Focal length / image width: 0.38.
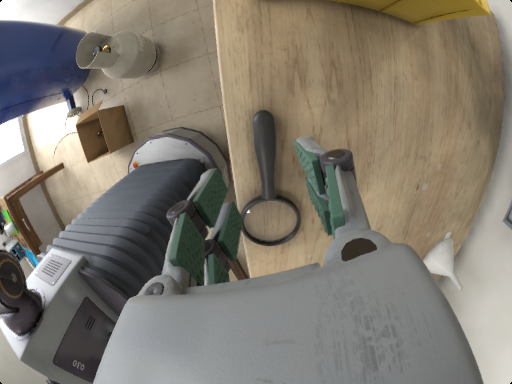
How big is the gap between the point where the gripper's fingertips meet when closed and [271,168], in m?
0.09

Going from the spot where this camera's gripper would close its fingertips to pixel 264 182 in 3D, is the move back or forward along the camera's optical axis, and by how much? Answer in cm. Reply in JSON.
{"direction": "forward", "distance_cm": 9.7}

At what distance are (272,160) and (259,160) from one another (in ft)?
0.05

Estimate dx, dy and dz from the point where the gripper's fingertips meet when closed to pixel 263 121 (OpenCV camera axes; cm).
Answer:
(0.1, -7.4, 6.0)

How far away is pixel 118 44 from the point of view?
0.51m

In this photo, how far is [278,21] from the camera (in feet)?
0.49

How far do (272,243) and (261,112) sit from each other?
182mm

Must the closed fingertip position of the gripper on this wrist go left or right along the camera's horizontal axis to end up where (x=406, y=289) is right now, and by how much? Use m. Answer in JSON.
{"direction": "right", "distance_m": 0.018}

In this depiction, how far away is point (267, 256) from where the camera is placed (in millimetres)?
305

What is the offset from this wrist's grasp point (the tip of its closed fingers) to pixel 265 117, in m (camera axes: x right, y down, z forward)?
(0.003, -0.078, 0.059)

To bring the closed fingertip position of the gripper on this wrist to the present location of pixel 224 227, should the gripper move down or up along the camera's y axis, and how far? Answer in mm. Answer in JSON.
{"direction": "down", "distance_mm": 22}

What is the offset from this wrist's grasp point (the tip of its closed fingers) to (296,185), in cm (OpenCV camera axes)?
(4.5, -1.0, 11.4)

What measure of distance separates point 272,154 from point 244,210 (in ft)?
0.27

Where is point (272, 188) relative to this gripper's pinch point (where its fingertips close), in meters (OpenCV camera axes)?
(0.013, -0.006, 0.101)

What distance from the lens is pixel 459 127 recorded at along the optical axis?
7.07 inches

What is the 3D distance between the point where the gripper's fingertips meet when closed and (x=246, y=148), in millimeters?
108

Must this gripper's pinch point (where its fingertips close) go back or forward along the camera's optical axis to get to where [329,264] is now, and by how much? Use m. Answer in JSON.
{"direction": "back", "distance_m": 0.093}

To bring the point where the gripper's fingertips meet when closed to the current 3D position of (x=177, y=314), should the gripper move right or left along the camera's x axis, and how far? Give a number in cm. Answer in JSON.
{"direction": "left", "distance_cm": 2.5}

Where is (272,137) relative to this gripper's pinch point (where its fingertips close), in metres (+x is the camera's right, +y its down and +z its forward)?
(0.010, -0.060, 0.070)

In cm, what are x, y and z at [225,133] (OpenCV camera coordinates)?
(-17.7, -34.0, 107.0)
